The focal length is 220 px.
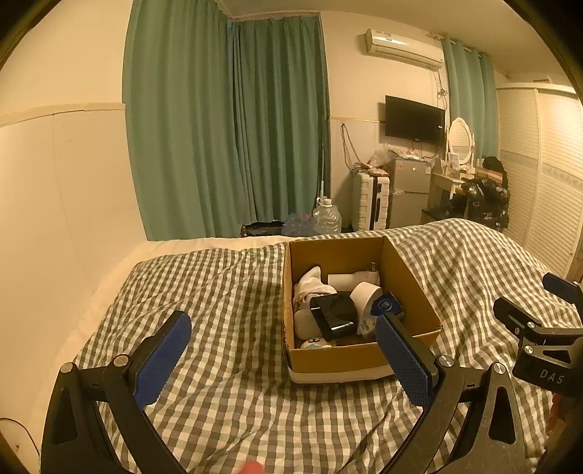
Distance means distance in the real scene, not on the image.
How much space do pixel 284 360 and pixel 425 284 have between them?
0.299 metres

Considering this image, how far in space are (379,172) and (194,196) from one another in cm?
145.0

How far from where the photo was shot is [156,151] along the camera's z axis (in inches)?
34.87

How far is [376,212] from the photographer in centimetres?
182.1

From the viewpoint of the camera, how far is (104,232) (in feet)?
1.750

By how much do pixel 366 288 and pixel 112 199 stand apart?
756 millimetres

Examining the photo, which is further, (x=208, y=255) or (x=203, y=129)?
(x=203, y=129)

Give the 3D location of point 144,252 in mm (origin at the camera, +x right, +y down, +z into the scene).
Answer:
(-489, 11, 692)

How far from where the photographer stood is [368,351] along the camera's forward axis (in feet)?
0.669

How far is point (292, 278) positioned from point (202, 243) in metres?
0.464

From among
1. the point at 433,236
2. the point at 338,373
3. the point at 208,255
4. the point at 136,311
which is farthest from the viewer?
the point at 208,255

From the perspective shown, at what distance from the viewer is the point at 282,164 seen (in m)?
2.164

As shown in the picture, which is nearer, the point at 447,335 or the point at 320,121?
the point at 447,335

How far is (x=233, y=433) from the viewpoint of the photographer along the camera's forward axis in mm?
164

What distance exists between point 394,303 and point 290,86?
2.237 m

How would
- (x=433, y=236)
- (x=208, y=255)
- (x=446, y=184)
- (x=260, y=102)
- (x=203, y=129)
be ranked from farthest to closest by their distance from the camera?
(x=260, y=102), (x=446, y=184), (x=203, y=129), (x=208, y=255), (x=433, y=236)

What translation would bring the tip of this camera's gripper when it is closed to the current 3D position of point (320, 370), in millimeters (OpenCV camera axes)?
(44, 101, 95)

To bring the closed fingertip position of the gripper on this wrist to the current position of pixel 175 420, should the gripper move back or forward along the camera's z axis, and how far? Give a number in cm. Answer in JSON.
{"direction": "forward", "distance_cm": 2.7}

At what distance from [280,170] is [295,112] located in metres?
0.636

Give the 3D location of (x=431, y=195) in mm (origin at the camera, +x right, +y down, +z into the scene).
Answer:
(1481, -539, 1830)

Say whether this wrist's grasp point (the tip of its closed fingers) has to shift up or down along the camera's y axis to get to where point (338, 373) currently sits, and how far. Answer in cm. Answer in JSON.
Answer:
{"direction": "down", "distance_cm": 10.9}

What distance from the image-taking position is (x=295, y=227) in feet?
6.341

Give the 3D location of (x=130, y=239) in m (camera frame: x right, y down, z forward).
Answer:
(-0.544, -0.037, 0.672)

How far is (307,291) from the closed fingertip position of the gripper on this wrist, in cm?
22.4

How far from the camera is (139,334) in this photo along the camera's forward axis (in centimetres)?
29.3

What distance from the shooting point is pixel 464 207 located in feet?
3.785
